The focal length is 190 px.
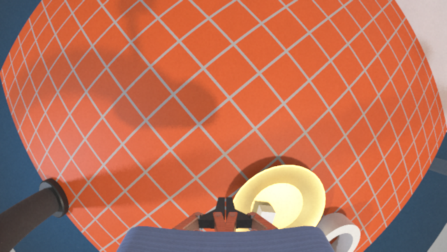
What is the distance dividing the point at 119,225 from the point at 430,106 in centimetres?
80.2

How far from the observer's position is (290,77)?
275 millimetres

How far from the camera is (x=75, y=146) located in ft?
0.909

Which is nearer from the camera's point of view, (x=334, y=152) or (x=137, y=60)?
(x=137, y=60)

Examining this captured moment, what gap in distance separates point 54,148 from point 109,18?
0.908 feet

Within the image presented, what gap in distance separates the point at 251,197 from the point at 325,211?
15.9cm

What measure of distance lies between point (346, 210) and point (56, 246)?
8.996ft

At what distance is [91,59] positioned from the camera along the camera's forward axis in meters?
0.264

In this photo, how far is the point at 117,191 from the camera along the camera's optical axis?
0.938ft

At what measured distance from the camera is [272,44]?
27.0 centimetres

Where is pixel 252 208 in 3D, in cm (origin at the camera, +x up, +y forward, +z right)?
(-13.6, 28.9, 4.8)

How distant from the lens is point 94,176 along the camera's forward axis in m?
0.283

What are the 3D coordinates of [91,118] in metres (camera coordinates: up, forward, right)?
(0.013, 0.273, -0.229)

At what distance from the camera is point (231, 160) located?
11.20 inches

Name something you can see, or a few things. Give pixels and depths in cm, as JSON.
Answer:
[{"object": "block", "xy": [267, 212], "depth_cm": 26.5}, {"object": "plate", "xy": [284, 195], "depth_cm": 28.8}]

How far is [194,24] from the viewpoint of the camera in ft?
0.868
